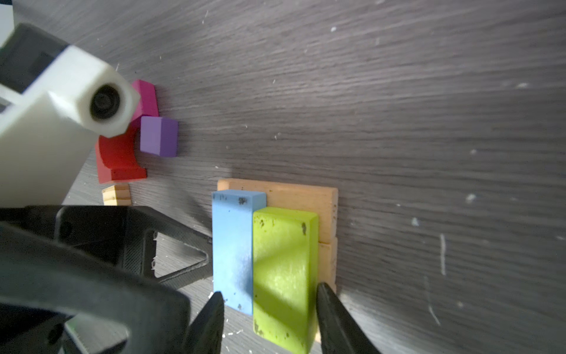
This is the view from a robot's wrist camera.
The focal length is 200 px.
### Compare the purple cube seen at 159,136 with the blue block seen at 232,239: which one is closer to the camera?
A) the purple cube
B) the blue block
B)

### From the camera, how far is the lime block seen at 285,260?
A) 1.9 inches
B) 3.6 inches
B)

### Tell me how far into the scene the surface at 388,336 sits, measured from the camera.
A) 3.9 inches
B) 5.9 inches
C) 9.1 inches
A)

### Please tell me whether the red arch seen at 117,159 or the surface at 473,267 is farther from the camera.
A) the surface at 473,267
B) the red arch seen at 117,159
B)

### The surface at 245,111 closer than 10 inches to the lens?
A) No
B) Yes
B)

